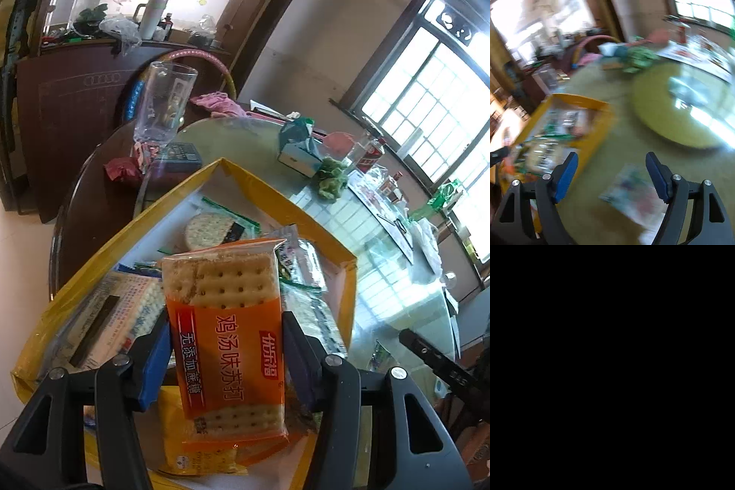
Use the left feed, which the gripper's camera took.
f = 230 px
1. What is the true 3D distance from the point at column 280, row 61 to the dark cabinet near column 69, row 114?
around 159.1 cm
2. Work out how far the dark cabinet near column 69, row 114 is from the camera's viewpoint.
around 69.3 cm
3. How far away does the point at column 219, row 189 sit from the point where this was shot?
around 28.8 cm
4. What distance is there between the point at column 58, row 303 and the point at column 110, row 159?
around 27.0 cm
